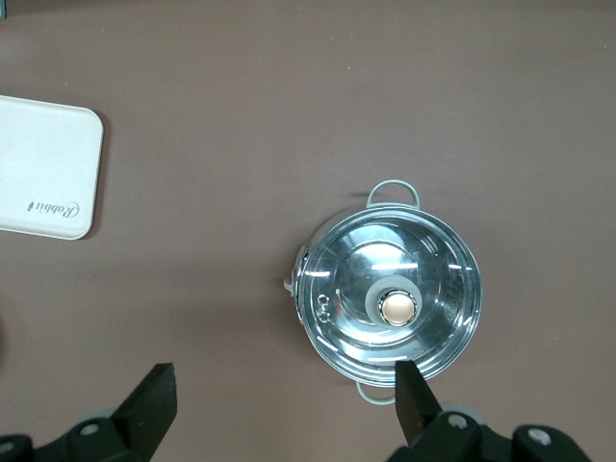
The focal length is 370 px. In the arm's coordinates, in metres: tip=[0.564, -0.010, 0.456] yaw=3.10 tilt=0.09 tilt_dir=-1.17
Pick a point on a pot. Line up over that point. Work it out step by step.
Pot: pixel (390, 303)
Spot straight below the gripper: (310, 267)
Error right in the image ≈ 0.095 m
Error up in the image ≈ -0.034 m
Image right, in the arm's axes = (cos(yaw), sin(yaw)) = (cos(3.10), sin(3.10)) = (-0.999, 0.042)
Image up, in the arm's axes = (-sin(yaw), cos(yaw)) = (-0.042, -0.999)
Move = error right × image right + error up × image up = 0.095 × (-0.999, 0.042) + (-0.034) × (-0.042, -0.999) = (-0.093, 0.038) m
Goal = tip + move = (0.564, -0.010) + (-0.093, 0.038) = (0.471, 0.028) m
Distance to move = √((-0.093)² + 0.038²) = 0.100 m
Lined up before the move (within 0.02 m)? 0.100 ≥ 0.02, so no
